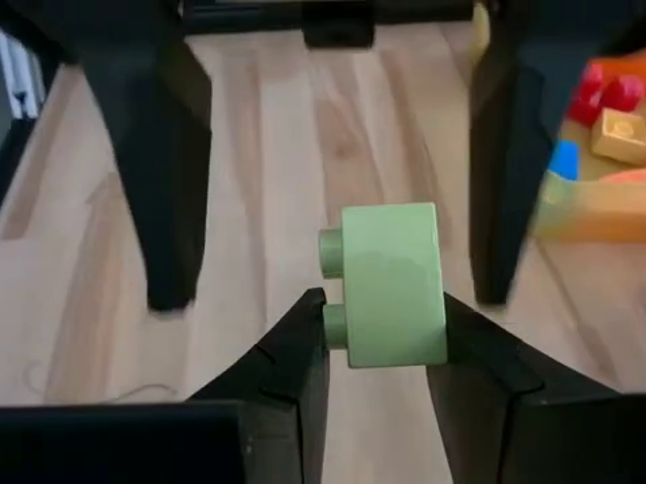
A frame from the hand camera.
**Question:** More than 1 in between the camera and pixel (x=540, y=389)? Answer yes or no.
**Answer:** yes

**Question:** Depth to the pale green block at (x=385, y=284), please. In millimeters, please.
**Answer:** about 88 mm

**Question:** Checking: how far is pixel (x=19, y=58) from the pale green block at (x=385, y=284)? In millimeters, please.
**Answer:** about 417 mm

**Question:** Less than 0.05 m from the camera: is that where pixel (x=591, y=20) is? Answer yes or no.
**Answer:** no

